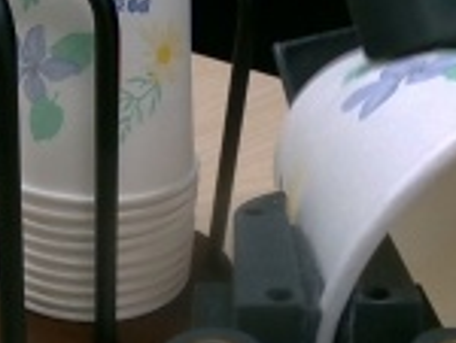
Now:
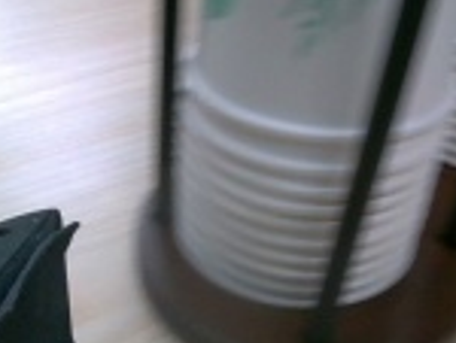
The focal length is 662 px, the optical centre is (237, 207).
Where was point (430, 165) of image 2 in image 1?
out of view
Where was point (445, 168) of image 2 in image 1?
[41, 320]
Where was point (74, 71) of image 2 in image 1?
out of view
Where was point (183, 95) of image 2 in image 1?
out of view
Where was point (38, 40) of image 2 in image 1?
out of view
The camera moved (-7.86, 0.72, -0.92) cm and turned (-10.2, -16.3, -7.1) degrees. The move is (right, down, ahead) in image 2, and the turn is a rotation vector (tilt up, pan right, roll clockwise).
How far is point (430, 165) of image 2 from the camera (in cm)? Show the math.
In image 1: out of view, so can't triangulate
Depth by eye ≈ 16.8 cm
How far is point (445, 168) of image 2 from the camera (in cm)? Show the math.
In image 1: (41, 320)
Lens distortion: small
Without the rotation = (41, 320) rotated by (10.2, 16.3, 7.1) degrees = (231, 186)
Disparity in x = 231 - 445 = -214 px
Pixels from centre = 231 - 237 = -6 px
Depth = (focal length × move right - pixels from centre × move ahead) / disparity = (662 × (-7.86) - (-6) × (-0.92)) / (-214) = (-5203.32 - 5.52) / (-214) = -5208.84 / (-214) = 24.3 cm
